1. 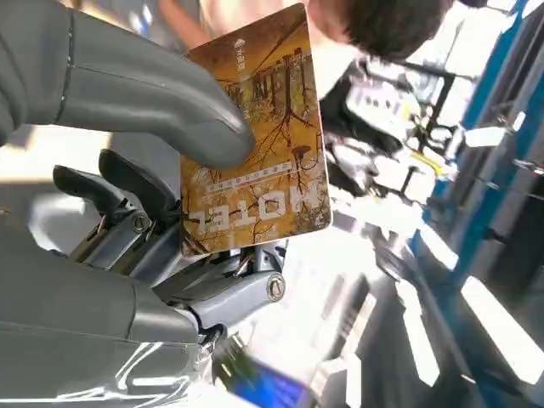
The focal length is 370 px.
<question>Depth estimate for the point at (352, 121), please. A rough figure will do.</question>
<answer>From where the picture was taken, the point at (352, 121) is about 7 ft away.</answer>
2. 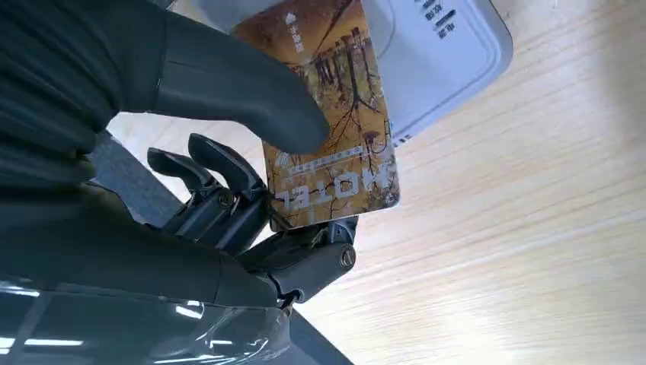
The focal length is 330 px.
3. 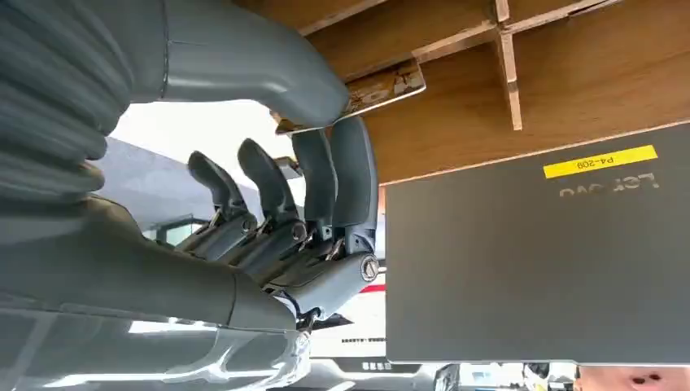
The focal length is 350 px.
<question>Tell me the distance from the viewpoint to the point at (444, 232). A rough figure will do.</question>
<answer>In camera coordinates, the point at (444, 232) has a depth of 1 ft.</answer>
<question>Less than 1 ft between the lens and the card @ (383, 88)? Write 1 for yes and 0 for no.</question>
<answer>1</answer>
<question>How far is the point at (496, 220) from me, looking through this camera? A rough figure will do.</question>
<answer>The photo places the point at (496, 220) at a depth of 1 ft.</answer>
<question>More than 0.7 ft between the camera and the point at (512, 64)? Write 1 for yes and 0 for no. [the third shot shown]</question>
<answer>0</answer>
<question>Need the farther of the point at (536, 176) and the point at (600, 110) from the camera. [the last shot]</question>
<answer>Comparing the point at (536, 176) with the point at (600, 110), the object at greater depth is the point at (536, 176).</answer>
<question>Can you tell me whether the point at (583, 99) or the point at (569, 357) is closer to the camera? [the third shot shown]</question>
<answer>Between the point at (569, 357) and the point at (583, 99), the nearer to the camera turns out to be the point at (583, 99).</answer>
